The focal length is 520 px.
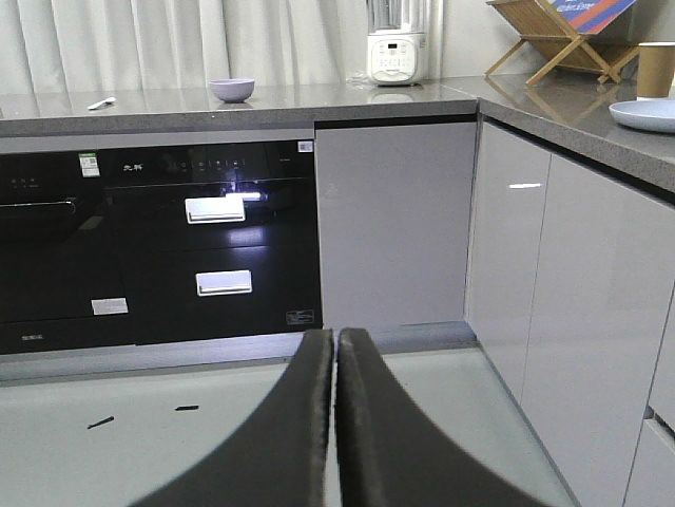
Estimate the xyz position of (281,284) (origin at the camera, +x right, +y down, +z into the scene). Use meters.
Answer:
(-0.172, 0.142, 1.624)

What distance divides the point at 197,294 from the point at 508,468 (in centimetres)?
97.7

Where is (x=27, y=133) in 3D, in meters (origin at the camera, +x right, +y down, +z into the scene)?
(-0.802, -0.274, 1.381)

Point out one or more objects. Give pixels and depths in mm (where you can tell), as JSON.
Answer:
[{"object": "plate", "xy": [645, 114]}, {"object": "cabinet fronts", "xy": [390, 222], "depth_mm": 1567}]

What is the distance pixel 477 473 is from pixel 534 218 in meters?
1.174

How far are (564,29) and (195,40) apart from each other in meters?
1.239

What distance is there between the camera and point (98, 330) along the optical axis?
162.9 cm

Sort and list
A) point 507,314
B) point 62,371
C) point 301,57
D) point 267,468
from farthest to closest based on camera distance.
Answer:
point 301,57 > point 62,371 > point 507,314 > point 267,468

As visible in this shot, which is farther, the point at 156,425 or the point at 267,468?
the point at 156,425

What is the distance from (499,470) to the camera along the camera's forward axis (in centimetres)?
126.2

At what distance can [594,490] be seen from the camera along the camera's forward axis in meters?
0.981

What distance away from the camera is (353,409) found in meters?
0.086

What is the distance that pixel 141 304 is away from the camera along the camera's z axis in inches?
63.36

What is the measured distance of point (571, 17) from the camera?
5.338ft

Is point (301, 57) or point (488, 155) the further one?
point (301, 57)

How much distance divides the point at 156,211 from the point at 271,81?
757 mm

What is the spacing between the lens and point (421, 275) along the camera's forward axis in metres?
1.647

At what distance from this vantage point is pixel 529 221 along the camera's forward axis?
1182 millimetres
